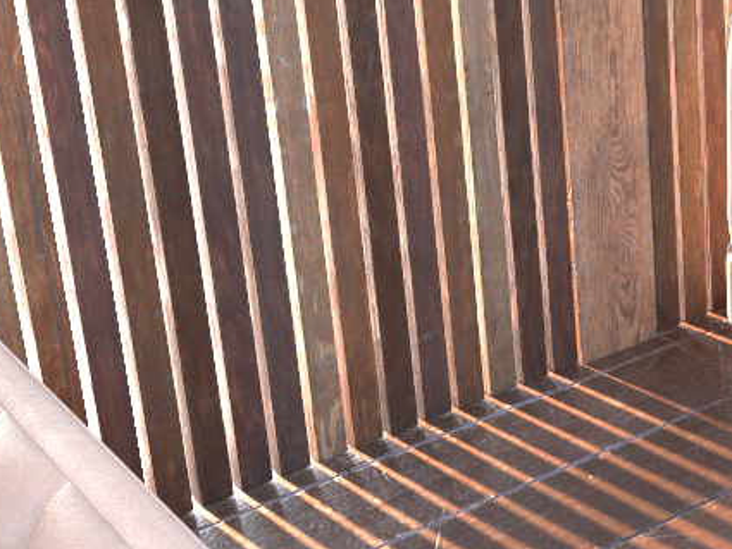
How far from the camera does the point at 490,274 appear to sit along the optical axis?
369cm

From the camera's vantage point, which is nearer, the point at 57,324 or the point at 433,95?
the point at 57,324

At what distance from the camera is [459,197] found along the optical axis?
11.7 ft

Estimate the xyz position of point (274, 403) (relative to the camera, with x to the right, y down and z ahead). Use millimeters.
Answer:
(-199, 286, 3487)

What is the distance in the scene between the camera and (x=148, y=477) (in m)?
3.42

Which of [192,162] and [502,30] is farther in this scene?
[502,30]

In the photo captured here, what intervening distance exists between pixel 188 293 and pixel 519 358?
0.93 m

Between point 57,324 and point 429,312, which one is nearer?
point 57,324

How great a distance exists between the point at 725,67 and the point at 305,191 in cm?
124

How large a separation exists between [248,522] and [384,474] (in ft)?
1.07

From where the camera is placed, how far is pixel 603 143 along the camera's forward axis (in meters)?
3.75

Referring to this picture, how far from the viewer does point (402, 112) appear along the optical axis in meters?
3.44

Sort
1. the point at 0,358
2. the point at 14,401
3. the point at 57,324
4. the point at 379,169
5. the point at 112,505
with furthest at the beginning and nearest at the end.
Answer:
the point at 379,169
the point at 57,324
the point at 0,358
the point at 14,401
the point at 112,505

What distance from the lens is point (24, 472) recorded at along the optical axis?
6.18 ft

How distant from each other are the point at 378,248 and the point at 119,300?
0.60 metres

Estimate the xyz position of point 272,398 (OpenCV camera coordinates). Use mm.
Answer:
(-203, 274, 3481)

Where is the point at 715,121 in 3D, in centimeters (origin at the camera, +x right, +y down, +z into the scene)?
(92, -40, 392)

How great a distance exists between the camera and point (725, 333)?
13.1ft

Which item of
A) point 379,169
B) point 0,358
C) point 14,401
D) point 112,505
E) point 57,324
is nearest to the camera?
point 112,505

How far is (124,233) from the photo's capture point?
319 cm

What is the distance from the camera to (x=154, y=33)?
3100mm

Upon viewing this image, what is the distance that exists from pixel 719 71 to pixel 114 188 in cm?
163

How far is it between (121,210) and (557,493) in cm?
111
